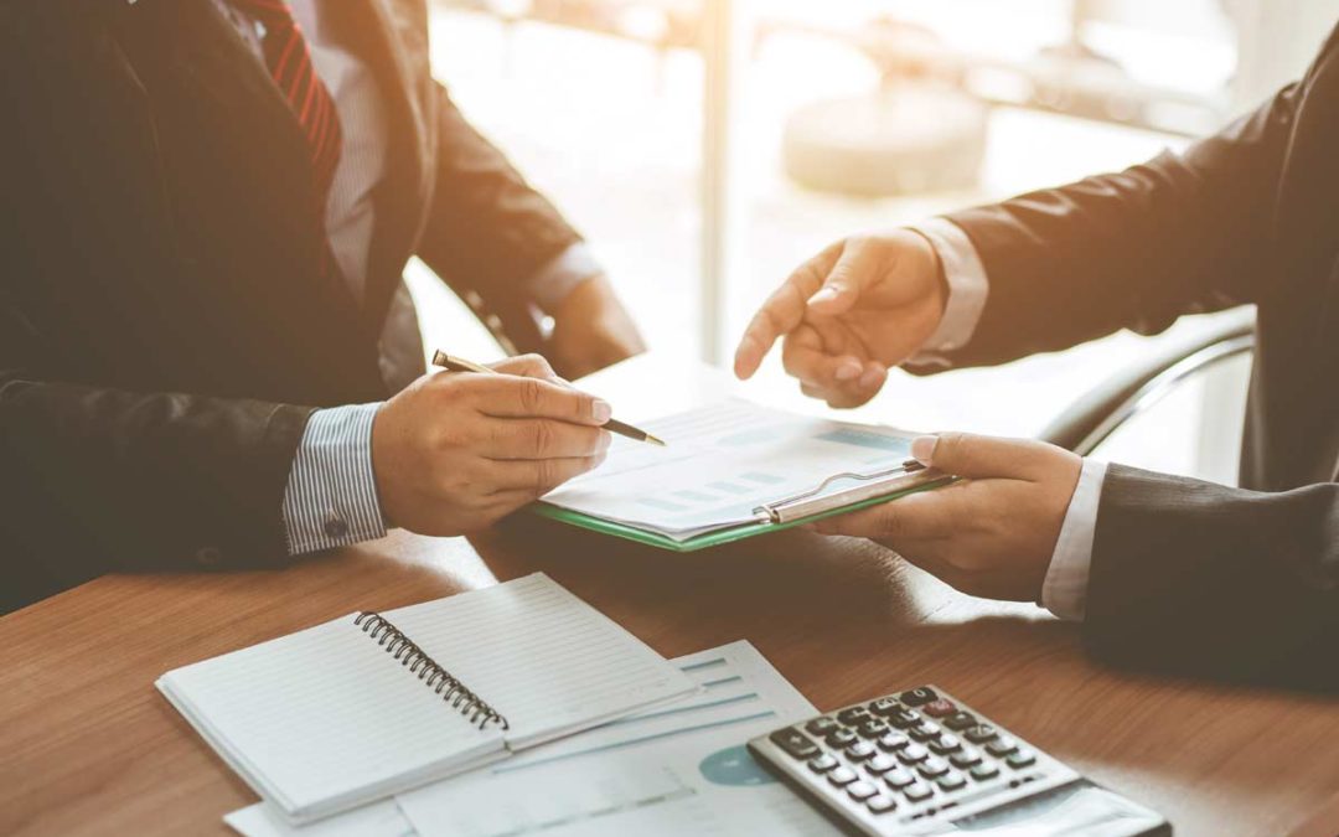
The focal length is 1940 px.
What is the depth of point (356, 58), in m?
1.585
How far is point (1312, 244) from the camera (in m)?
1.482
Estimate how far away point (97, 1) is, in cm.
130.0
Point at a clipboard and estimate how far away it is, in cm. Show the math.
Position in the image: (774, 512)
Edges: (533, 512), (955, 480)
Span in pixels = √((955 − 533)² + (512 − 480)²) = 423 px
Actual span ≈ 24.2 cm
Distance from the camera = focal length × actual span / span in pixels = 1940 × 24.2 / 423 = 111.0 cm
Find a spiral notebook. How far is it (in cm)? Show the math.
Position in the image: (414, 693)
Edges: (197, 730), (667, 662)
Span in pixels = √((667 − 197)² + (730 − 662)²) = 475 px
Actual span ≈ 25.5 cm
Distance from the camera = focal length × actual span / span in pixels = 1940 × 25.5 / 475 = 104.1 cm
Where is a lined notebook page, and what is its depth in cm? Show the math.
Position in the image: (322, 717)
Edges: (167, 687), (500, 743)
Span in pixels = √((500 − 167)² + (743 − 687)²) = 338 px
Actual span ≈ 17.7 cm
Distance from the camera = focal length × actual span / span in pixels = 1940 × 17.7 / 338 = 101.6 cm
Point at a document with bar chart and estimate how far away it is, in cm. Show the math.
Position in the image: (735, 475)
Edges: (534, 507), (949, 480)
Span in pixels = √((949 − 534)² + (507 − 480)²) = 416 px
Actual span ≈ 25.3 cm
Distance from the camera = focal length × actual span / span in pixels = 1940 × 25.3 / 416 = 118.0 cm
